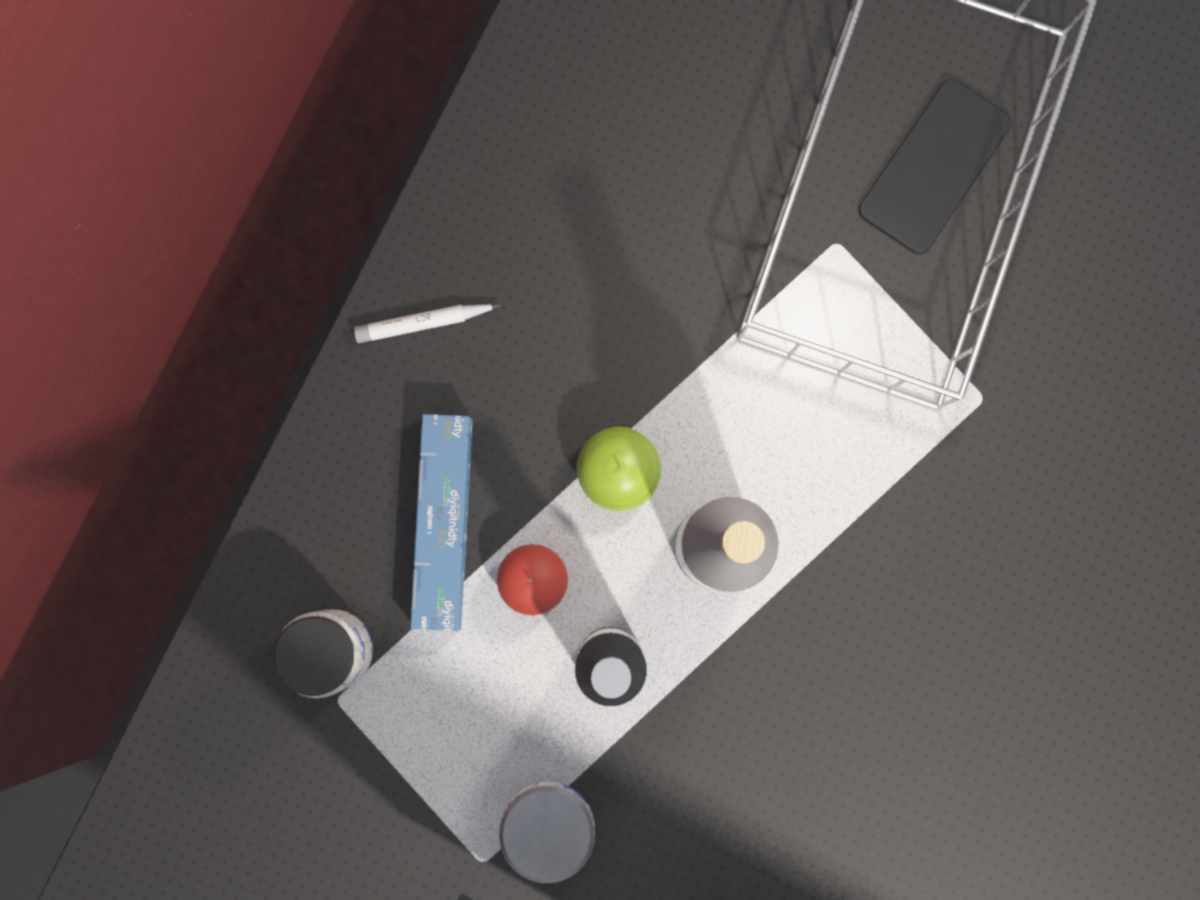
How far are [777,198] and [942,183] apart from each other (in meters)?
0.153

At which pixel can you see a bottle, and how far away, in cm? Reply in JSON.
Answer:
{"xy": [610, 667], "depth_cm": 118.7}

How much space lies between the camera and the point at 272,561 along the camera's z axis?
1425 mm

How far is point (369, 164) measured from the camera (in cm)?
201.0

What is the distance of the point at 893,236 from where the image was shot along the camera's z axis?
4.714 ft

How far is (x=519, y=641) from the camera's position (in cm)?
141.8

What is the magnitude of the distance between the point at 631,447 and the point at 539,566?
132 mm

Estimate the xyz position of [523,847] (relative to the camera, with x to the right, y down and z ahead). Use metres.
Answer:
(-0.068, 0.351, 1.371)

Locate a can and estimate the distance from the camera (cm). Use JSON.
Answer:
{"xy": [547, 832], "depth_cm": 137.1}

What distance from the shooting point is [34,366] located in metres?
1.304

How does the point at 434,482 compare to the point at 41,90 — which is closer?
the point at 41,90

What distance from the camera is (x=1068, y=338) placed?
1.437 meters

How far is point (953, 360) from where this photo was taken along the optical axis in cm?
142.7

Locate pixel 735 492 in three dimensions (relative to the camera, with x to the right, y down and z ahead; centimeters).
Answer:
(12.5, 3.9, 142.8)

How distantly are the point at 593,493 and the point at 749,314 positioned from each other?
20.8cm

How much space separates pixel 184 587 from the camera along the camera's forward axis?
2.125 metres

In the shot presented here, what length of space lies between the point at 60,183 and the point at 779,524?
26.83 inches

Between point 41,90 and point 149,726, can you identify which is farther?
point 149,726
